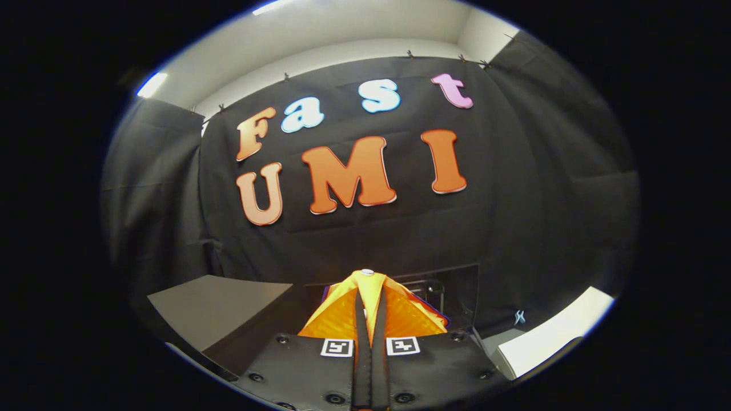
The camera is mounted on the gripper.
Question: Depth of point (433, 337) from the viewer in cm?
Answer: 6.1

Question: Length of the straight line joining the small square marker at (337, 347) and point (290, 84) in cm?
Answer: 134.8

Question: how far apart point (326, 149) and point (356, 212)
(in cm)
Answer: 35.3

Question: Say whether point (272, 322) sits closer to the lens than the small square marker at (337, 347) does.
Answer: No.

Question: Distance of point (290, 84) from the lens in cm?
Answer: 82.4

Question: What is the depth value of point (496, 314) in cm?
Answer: 75.8

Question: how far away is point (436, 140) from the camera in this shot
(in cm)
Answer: 73.5

